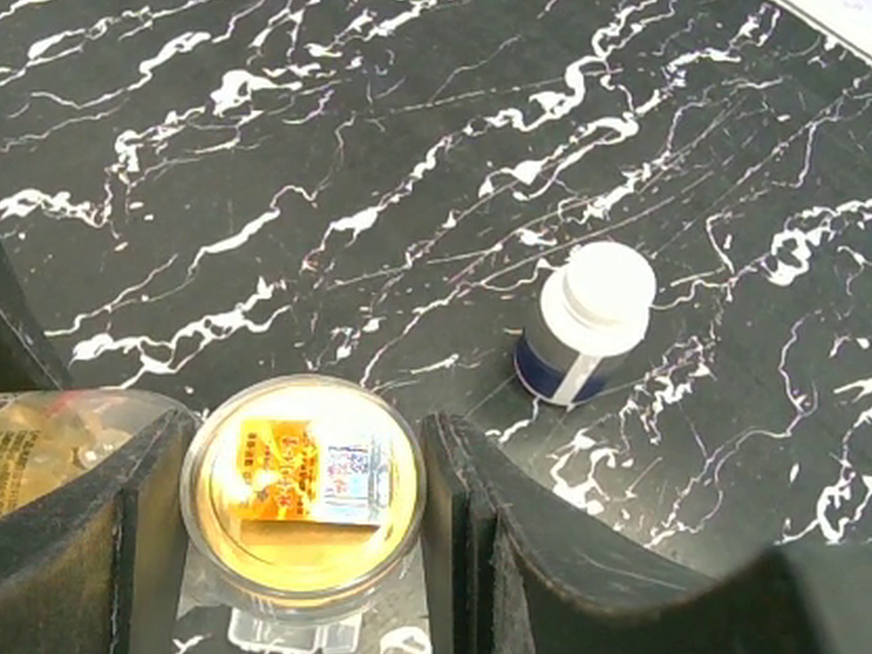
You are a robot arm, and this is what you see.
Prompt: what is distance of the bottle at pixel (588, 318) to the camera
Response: The bottle at pixel (588, 318) sits 35.8cm from the camera.

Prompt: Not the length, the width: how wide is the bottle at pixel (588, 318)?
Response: The bottle at pixel (588, 318) measures 4.6cm across.

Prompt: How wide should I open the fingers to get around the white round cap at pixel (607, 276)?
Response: The white round cap at pixel (607, 276) is roughly 4.0cm across.

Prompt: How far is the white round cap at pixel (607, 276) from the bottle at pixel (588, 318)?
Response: The real-world distance between the white round cap at pixel (607, 276) and the bottle at pixel (588, 318) is approximately 2.0cm.

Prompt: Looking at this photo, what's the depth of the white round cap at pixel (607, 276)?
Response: Measured from the camera, the white round cap at pixel (607, 276) is 35.9cm away.

